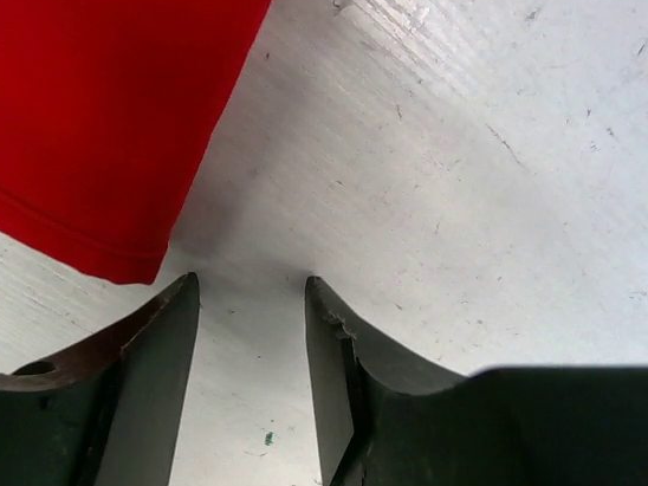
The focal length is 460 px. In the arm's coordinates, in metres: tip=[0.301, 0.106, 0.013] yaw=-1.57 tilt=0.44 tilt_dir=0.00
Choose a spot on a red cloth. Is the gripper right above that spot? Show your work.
Red cloth: pixel (63, 75)
Spot straight below the gripper: (250, 287)
Offset right in the image ~ -0.041 m
Offset up in the image ~ 0.067 m
Image right, in the arm's axes = (cos(yaw), sin(yaw)) = (cos(-1.57), sin(-1.57)) = (0.001, -1.000)
Image up, in the arm's axes = (-sin(yaw), cos(yaw)) = (1.000, 0.001)
Move = offset right * image right + offset up * image up = -0.041 * (0.001, -1.000) + 0.067 * (1.000, 0.001) = (0.067, 0.041) m
New position = tip + move = (0.301, 0.106) + (0.067, 0.041) = (0.368, 0.147) m
Distance to move = sqrt(0.067**2 + 0.041**2) = 0.079 m
Lined up (within 0.02 m)? 0.079 >= 0.02, so no
